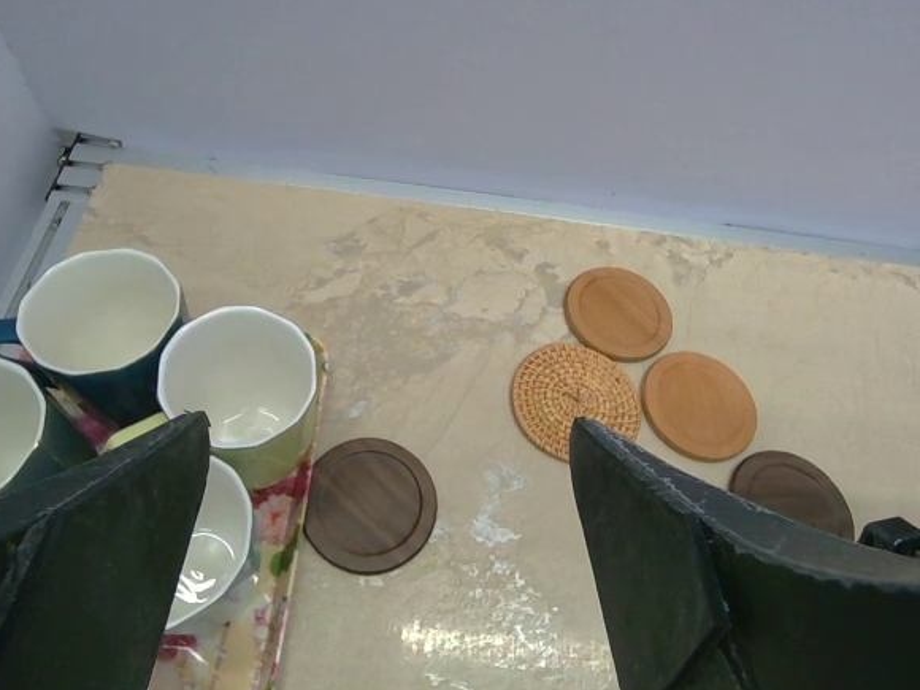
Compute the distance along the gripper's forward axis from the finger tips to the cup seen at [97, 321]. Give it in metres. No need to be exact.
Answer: Roughly 0.17 metres ahead of the tips.
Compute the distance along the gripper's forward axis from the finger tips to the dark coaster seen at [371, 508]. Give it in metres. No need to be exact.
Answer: Roughly 0.10 metres ahead of the tips.
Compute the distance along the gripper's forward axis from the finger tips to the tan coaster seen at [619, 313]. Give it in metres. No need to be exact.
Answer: Roughly 0.27 metres ahead of the tips.
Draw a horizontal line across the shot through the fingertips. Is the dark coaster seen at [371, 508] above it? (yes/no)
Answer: No.
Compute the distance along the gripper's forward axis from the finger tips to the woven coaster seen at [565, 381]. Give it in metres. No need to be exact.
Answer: Roughly 0.20 metres ahead of the tips.
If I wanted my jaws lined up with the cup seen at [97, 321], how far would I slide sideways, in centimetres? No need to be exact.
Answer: Just about 18 centimetres to the left.
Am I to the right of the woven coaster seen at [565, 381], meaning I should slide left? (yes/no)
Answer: no
